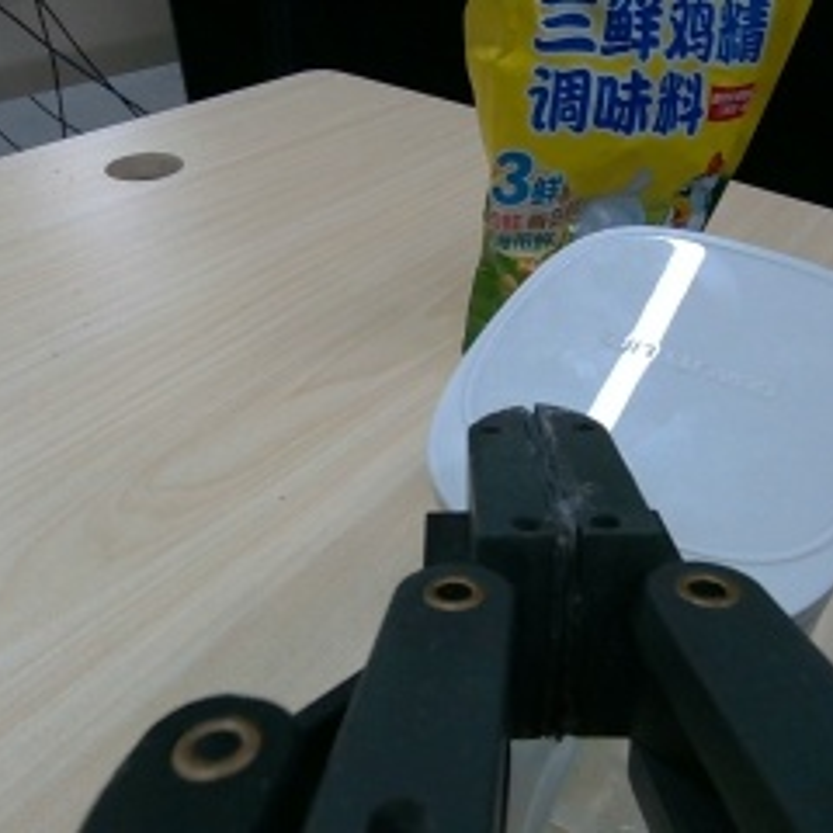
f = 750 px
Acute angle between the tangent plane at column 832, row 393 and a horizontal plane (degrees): 17
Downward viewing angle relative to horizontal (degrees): 39
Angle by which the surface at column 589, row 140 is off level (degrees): 88
